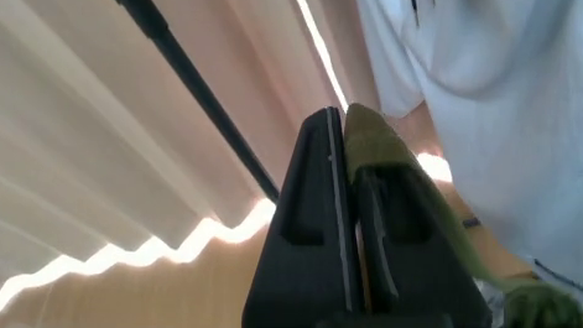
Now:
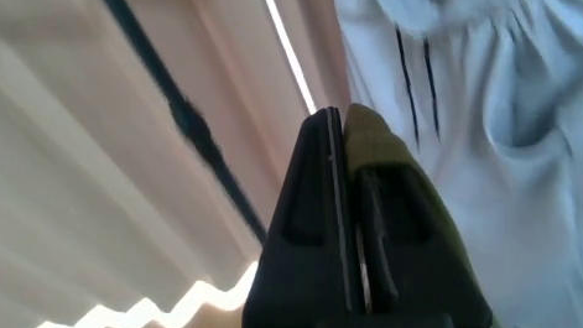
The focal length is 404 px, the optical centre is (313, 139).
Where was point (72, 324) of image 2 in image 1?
[84, 260]
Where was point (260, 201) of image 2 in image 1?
[256, 122]
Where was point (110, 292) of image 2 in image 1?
[118, 229]
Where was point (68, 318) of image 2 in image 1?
[80, 254]
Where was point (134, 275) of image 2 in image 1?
[136, 208]
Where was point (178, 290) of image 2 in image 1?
[185, 226]
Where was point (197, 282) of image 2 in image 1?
[203, 220]
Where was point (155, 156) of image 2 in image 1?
[131, 64]
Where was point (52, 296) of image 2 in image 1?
[61, 229]
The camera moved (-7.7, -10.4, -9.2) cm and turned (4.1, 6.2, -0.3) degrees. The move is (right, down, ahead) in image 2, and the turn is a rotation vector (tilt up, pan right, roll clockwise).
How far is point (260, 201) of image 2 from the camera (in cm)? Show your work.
Same point in image 1: (256, 122)
Lens distortion: small
Corrected for the turn = (256, 122) rotated by (-4.1, -6.2, 0.3) degrees = (211, 150)
Disparity in y = 150 − 201 = -51 px
Pixels from centre = 150 − 139 = 11 px
Depth = (focal length × move down − pixels from centre × move ahead) ÷ disparity = (404 × (-10.4) − 11 × (-9.2)) ÷ (-51) = (-4201.6 − (-101.2)) ÷ (-51) = -4100.4 ÷ (-51) = 80.4 cm
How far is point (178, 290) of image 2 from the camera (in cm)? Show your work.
Same point in image 1: (185, 226)
Lens distortion: small
Corrected for the turn = (185, 226) rotated by (-4.1, -6.2, 0.3) degrees = (131, 260)
Disparity in x = 131 − 178 = -47 px
Pixels from centre = 131 − 313 = -182 px
Depth = (focal length × move right − pixels from centre × move ahead) ÷ disparity = (404 × (-7.7) − (-182) × (-9.2)) ÷ (-47) = (-3110.8 − 1674.4) ÷ (-47) = -4785.2 ÷ (-47) = 101.8 cm
